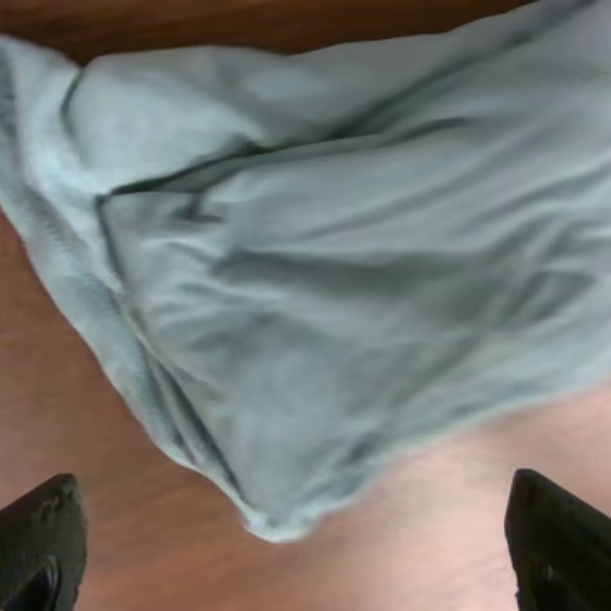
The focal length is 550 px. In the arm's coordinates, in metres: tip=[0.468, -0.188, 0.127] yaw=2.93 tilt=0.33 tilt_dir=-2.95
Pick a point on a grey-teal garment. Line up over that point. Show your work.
Grey-teal garment: at (330, 226)
Where the gripper would land: (207, 313)
Offset right in the picture ~ 0.041 m
Offset up in the picture ~ 0.028 m
Picture right, in the arm's axes = (cos(yaw), sin(yaw)) = (cos(2.93), sin(2.93)) = (-0.978, 0.210)
Picture up, in the arm's axes = (-sin(yaw), cos(yaw)) = (-0.210, -0.978)
Move = offset right * picture right + offset up * picture up = 0.041 * (-0.978, 0.210) + 0.028 * (-0.210, -0.978) = (-0.046, -0.019) m
Goal = tip + move = (0.468, -0.188) + (-0.046, -0.019) = (0.422, -0.207) m
Distance to move = sqrt((-0.046)**2 + (-0.019)**2) = 0.050 m
Already lined up (within 0.02 m)? 0.050 >= 0.02, so no
